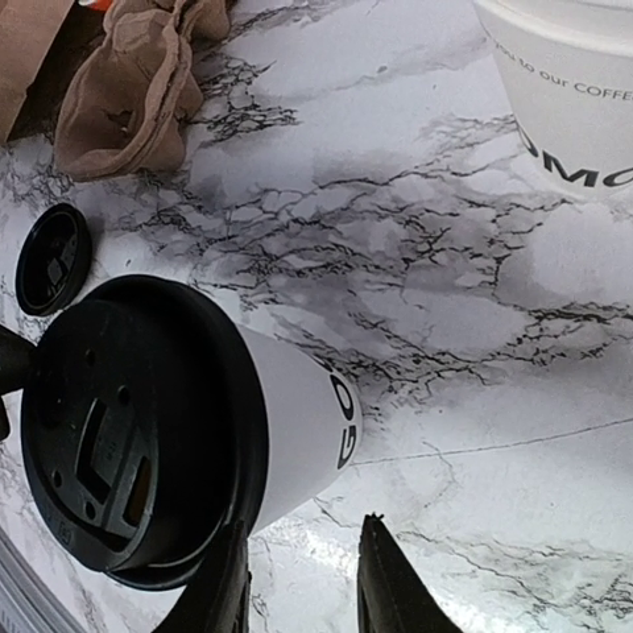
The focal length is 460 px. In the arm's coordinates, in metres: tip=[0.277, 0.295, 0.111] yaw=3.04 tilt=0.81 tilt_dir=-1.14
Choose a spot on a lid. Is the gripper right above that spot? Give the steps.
Lid: pixel (54, 260)
Spot straight below the gripper: (413, 478)
Offset right in the picture: about -0.270 m
Offset up in the picture: about 0.145 m
Picture right, in the arm's axes = (cos(yaw), sin(yaw)) = (cos(3.04), sin(3.04)) = (-0.995, 0.101)
Picture up, in the arm's axes = (-sin(yaw), cos(yaw)) = (-0.101, -0.995)
Move = offset right * picture right + offset up * picture up = -0.270 * (-0.995, 0.101) + 0.145 * (-0.101, -0.995) = (0.254, -0.172) m
New position = tip + move = (0.277, 0.295) + (0.254, -0.172) = (0.531, 0.123) m
Distance to move = sqrt(0.254^2 + (-0.172)^2) = 0.307 m
Lined up (within 0.02 m)? 0.307 >= 0.02, so no
